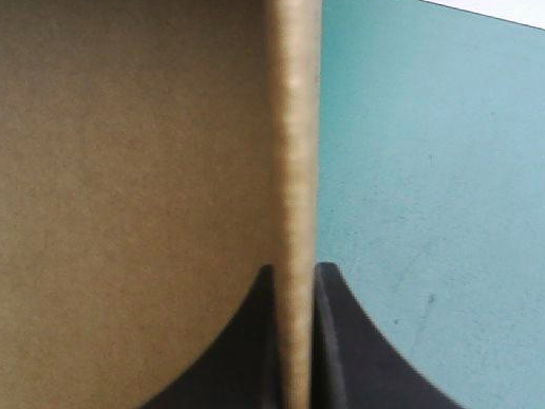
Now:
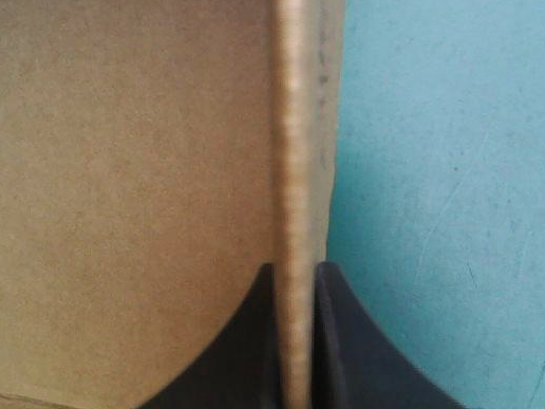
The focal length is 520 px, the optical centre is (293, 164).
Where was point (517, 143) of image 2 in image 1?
[364, 204]
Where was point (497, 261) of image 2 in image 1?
[339, 262]
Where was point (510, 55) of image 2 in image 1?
[372, 160]
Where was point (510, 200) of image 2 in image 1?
[354, 232]
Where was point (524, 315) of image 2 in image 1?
hidden
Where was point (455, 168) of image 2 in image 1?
[329, 211]
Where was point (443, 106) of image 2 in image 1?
[331, 178]
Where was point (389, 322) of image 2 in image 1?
hidden
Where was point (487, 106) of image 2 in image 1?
[354, 183]
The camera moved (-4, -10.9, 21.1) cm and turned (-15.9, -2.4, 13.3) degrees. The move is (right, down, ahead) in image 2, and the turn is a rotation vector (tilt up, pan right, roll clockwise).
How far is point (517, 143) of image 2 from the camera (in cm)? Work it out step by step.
Same point in image 1: (364, 204)
Lens distortion: small
Without the rotation = (364, 204) rotated by (15.9, 2.4, -13.3) degrees = (379, 39)
Disparity in x = 379 - 517 = -138 px
Pixels from centre = 379 - 293 = 86 px
Depth = (focal length * move right - pixels from centre * move ahead) / disparity = (520 * (-4) - 86 * 21.1) / (-138) = (-2080 - 1814.6) / (-138) = -3894.6 / (-138) = 28.2 cm
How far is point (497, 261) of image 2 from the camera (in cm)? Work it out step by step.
Same point in image 1: (339, 262)
Lens distortion: small
Without the rotation = (339, 262) rotated by (15.9, 2.4, -13.3) degrees = (365, 102)
Disparity in y = 102 - 261 = -159 px
Pixels from centre = 102 - 164 = -62 px
Depth = (focal length * move down - pixels from centre * move ahead) / disparity = (520 * (-10.9) - (-62) * 21.1) / (-159) = (-5668 - (-1308.2)) / (-159) = -4359.8 / (-159) = 27.4 cm
